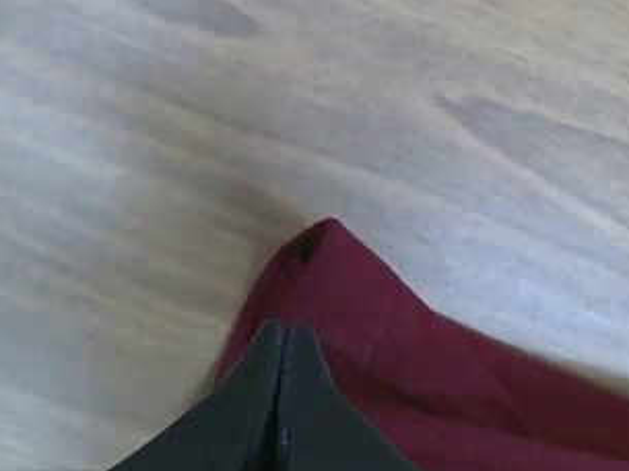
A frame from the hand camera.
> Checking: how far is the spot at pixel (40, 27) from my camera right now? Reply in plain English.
Maybe 7.5 inches.
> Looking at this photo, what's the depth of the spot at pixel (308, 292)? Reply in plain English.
Depth: 8.2 inches.
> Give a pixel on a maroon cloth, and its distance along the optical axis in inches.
(522, 418), 8.9 inches
